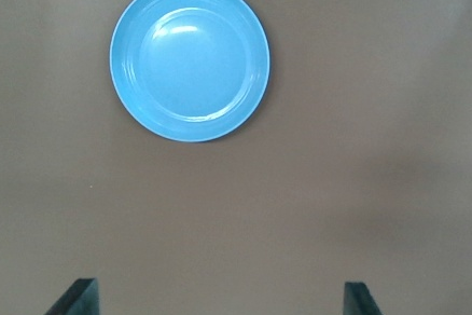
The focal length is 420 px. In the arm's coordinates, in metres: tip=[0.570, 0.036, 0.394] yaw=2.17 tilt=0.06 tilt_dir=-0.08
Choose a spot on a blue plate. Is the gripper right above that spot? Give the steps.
Blue plate: pixel (189, 43)
Going straight down, the gripper lands at: (252, 136)
Gap right in the image: about -0.078 m
Gap up in the image: about 0.121 m
Image right, in the arm's axes = (cos(yaw), sin(yaw)) = (cos(2.17), sin(2.17)) = (-0.564, 0.826)
Image up, in the arm's axes = (-sin(yaw), cos(yaw)) = (-0.826, -0.564)
Move = gap right * image right + gap up * image up = -0.078 * (-0.564, 0.826) + 0.121 * (-0.826, -0.564) = (-0.056, -0.133) m
Target = tip + move = (0.570, 0.036) + (-0.056, -0.133) = (0.514, -0.097) m
Distance to move = sqrt((-0.056)^2 + (-0.133)^2) = 0.144 m
Lined up (within 0.02 m)? 0.144 >= 0.02, so no
